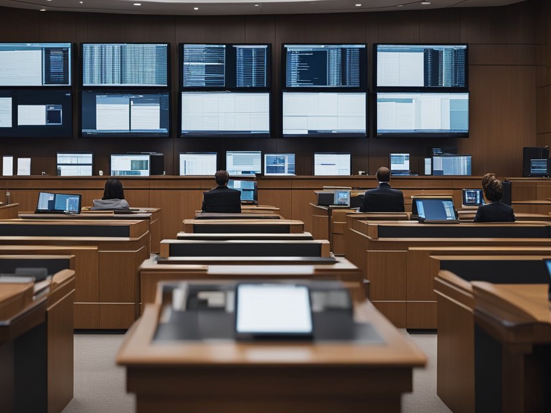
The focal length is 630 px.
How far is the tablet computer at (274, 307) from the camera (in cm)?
193.5
